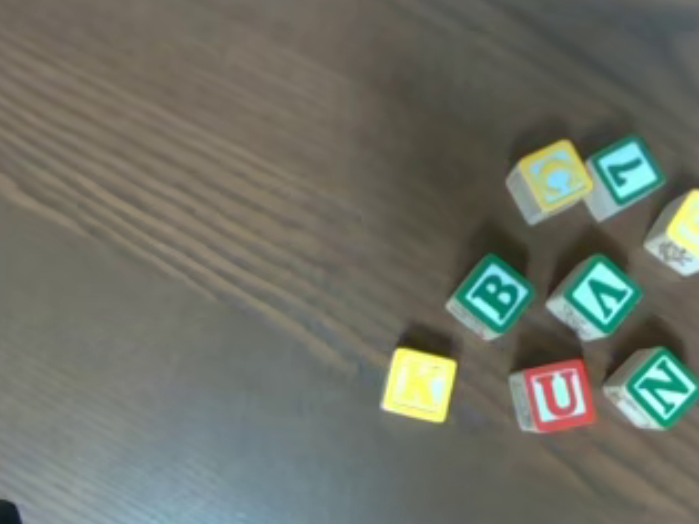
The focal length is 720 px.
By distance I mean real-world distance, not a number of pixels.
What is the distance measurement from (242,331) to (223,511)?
90 millimetres

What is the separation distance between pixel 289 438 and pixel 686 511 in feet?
0.678

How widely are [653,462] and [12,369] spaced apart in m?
0.331

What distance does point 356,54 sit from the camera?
404 millimetres

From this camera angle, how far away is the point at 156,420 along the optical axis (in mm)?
363

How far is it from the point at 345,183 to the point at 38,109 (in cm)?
17.0

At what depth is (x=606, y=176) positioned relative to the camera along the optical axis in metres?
0.361

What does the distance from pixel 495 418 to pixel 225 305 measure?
0.496ft

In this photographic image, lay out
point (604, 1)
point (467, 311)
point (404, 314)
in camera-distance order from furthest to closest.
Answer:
point (604, 1)
point (404, 314)
point (467, 311)

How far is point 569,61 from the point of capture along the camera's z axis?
0.406 metres

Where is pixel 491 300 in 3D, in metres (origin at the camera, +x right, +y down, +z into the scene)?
(0.069, 0.019, 0.348)

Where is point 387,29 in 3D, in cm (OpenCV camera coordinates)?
(2.1, -12.9, 40.7)

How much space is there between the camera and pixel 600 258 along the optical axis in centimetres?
35.3

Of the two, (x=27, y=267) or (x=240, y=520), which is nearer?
(x=240, y=520)

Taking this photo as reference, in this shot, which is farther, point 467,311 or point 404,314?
point 404,314

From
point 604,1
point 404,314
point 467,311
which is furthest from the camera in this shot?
point 604,1

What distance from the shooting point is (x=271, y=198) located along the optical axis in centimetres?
38.7

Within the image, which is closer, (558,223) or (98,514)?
(98,514)

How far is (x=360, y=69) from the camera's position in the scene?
403mm

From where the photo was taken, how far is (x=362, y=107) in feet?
1.306

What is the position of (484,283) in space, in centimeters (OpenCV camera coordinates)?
(6.6, 1.0, 34.9)

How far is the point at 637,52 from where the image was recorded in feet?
1.337

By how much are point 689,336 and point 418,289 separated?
146 millimetres
